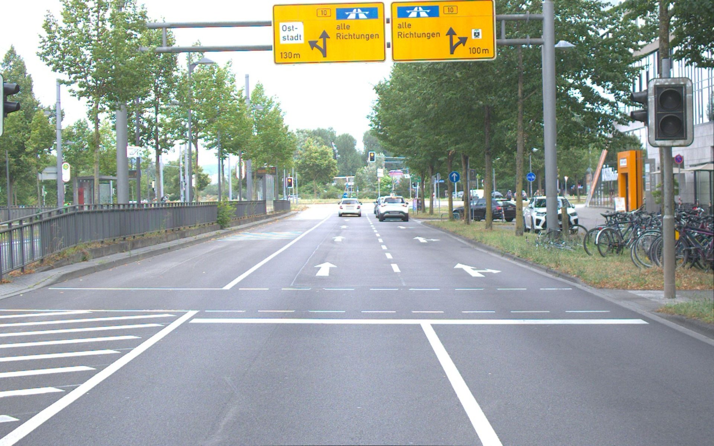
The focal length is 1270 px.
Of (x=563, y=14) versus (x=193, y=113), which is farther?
(x=193, y=113)

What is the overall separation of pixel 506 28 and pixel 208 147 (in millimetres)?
18721

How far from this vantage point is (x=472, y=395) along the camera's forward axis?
993 centimetres

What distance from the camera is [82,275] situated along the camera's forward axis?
23203mm

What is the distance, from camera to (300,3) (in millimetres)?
36391

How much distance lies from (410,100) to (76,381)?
137 feet

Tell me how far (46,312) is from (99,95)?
16.3 metres

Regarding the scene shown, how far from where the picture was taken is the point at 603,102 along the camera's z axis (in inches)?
1669

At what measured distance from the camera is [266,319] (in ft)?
51.4

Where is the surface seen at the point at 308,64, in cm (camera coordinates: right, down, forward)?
(-134, -441, 3663)

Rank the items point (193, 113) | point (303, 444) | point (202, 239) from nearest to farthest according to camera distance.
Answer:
1. point (303, 444)
2. point (202, 239)
3. point (193, 113)

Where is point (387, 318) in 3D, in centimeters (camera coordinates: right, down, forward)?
(41, 124, 1586)

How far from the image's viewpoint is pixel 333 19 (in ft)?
120

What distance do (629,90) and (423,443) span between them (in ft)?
119

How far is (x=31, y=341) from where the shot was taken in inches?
525

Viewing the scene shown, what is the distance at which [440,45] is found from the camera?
36386 millimetres

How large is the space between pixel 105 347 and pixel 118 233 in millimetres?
17899

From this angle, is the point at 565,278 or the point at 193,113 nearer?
the point at 565,278

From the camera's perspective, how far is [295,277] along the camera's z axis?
2327 cm

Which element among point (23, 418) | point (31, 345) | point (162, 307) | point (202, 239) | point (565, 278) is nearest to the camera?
point (23, 418)

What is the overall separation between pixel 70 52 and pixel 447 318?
19144 mm

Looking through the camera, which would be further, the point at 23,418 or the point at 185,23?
the point at 185,23

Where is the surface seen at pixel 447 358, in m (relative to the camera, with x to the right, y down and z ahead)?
(0.88, 1.32, 12.12)
